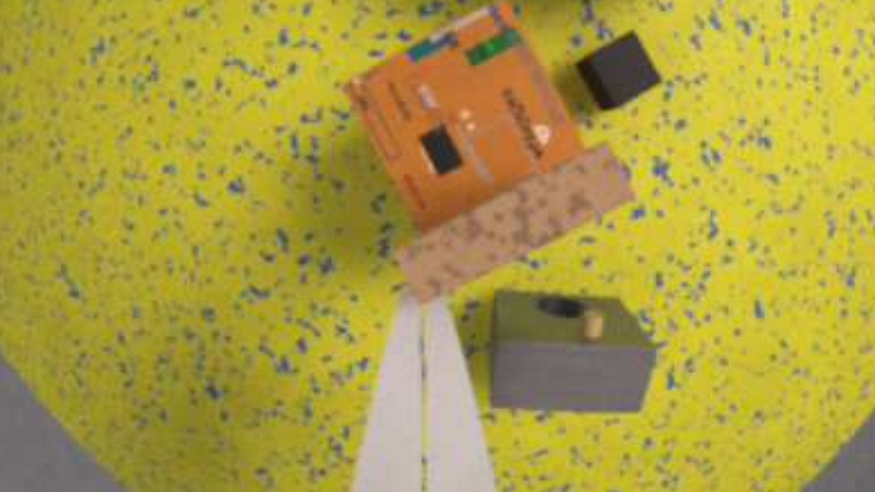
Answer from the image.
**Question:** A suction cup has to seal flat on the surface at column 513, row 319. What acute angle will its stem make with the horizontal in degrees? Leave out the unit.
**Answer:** 0

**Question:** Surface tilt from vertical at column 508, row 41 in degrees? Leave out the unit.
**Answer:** 90

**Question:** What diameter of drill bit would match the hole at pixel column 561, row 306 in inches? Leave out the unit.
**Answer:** 1.2

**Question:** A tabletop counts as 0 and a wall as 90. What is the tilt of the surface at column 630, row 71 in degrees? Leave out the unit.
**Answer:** 0

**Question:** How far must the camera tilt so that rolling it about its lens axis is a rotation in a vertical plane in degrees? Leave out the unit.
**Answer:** 75

